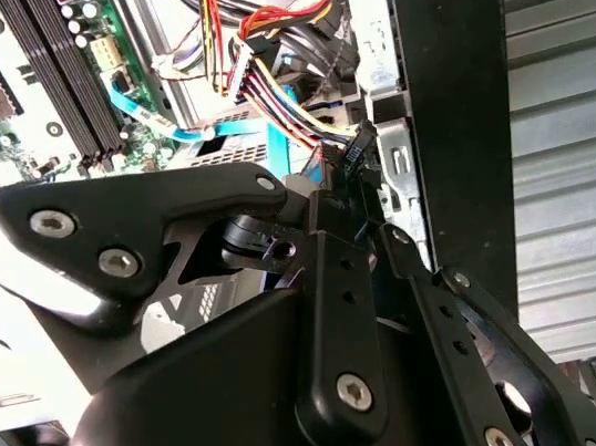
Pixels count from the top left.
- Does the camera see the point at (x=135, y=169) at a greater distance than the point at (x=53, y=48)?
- yep
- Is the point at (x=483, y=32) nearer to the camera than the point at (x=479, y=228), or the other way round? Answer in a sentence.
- Comparing the point at (x=479, y=228) and the point at (x=483, y=32), the smaller distance from the camera belongs to the point at (x=483, y=32).
